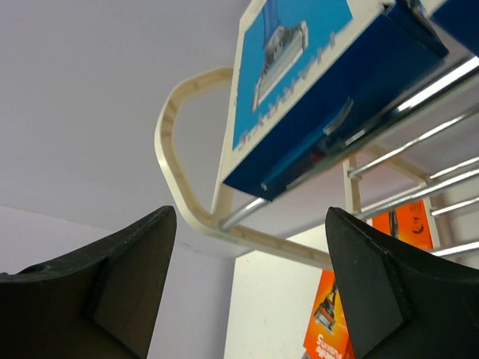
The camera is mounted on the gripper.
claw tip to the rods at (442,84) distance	4 inches.
